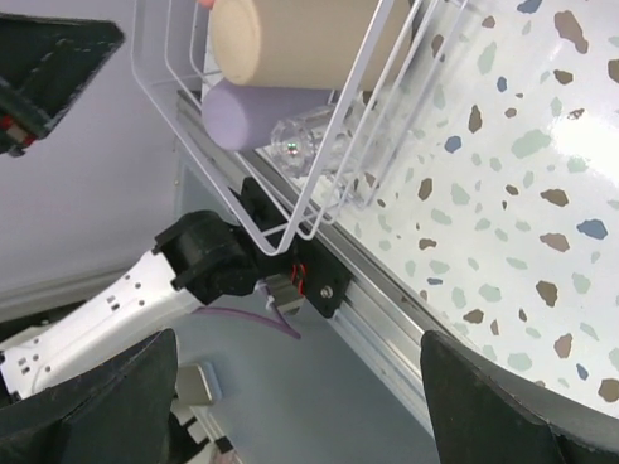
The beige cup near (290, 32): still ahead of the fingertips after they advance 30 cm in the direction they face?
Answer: no
